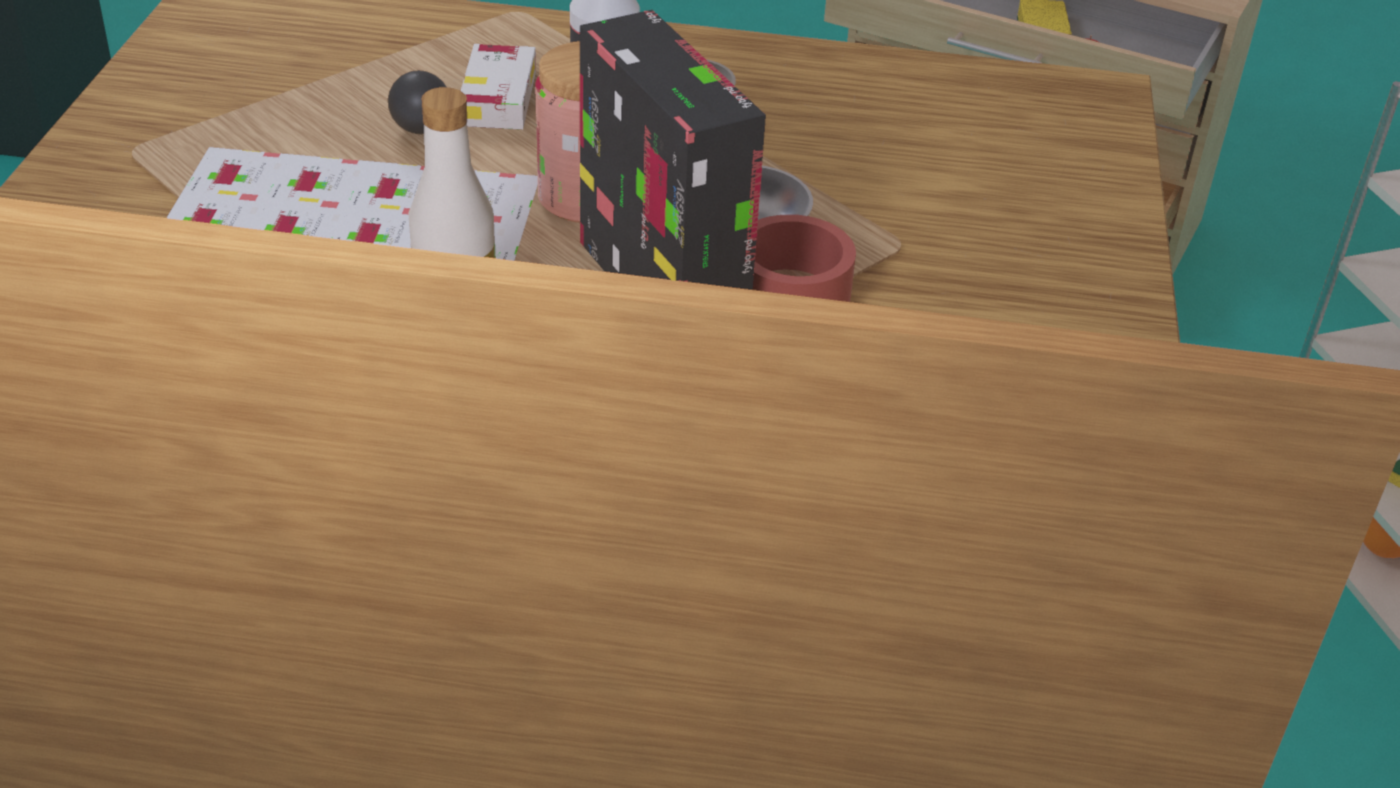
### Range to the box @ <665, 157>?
Around 1.22 m.

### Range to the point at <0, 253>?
Around 0.87 m.

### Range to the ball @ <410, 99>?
Around 1.50 m.

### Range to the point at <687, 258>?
Around 1.25 m.

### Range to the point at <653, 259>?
Around 1.29 m.

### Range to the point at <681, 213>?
Around 1.23 m.

